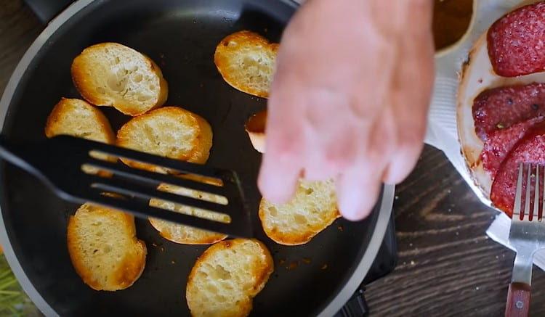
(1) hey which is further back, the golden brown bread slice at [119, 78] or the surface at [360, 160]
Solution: The golden brown bread slice at [119, 78].
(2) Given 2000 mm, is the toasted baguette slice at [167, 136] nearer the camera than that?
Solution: Yes.
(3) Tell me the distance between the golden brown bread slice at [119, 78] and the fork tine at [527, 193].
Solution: Around 31.6 cm.
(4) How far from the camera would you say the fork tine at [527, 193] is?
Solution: Around 66.0 cm.
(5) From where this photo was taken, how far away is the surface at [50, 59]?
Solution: Around 67.1 cm.
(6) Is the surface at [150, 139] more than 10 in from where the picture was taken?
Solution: Yes.
